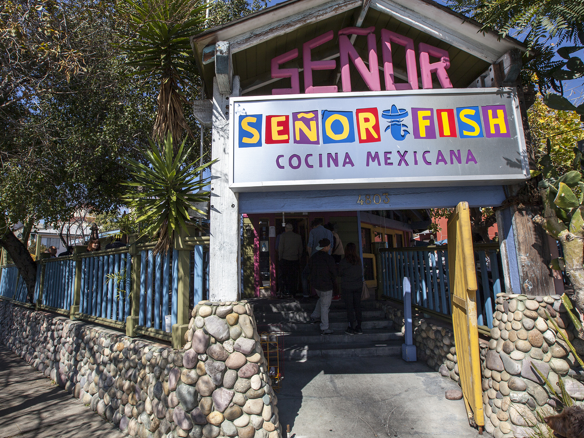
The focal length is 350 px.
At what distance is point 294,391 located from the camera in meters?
4.62

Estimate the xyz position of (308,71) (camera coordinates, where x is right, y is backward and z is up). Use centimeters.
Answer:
(20, -440, 185)

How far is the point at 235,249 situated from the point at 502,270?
3.31 meters

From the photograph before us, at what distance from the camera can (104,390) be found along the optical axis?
481 centimetres

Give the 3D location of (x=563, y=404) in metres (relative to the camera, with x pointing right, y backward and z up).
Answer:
(2.52, -3.44, -1.73)

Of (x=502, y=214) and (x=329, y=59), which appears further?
(x=329, y=59)

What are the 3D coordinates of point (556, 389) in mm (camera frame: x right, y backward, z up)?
(2540, -3544, -1638)

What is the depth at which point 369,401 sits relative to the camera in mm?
4367

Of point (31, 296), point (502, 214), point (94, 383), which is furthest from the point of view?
point (31, 296)

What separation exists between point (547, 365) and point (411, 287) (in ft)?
9.68

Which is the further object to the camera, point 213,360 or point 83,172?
point 83,172

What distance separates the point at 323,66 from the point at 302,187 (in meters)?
1.67

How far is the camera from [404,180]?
390 cm

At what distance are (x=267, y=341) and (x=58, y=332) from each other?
439cm

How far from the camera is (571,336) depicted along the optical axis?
12.0ft

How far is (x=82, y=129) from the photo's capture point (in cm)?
675

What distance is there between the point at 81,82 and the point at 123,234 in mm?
4344

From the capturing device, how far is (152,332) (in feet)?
14.6

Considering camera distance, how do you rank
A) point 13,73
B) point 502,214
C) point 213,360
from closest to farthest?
point 213,360 → point 502,214 → point 13,73

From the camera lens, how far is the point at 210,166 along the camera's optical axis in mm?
4097

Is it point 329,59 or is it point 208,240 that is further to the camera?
point 329,59

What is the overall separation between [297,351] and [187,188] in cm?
329

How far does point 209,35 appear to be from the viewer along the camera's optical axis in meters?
4.02
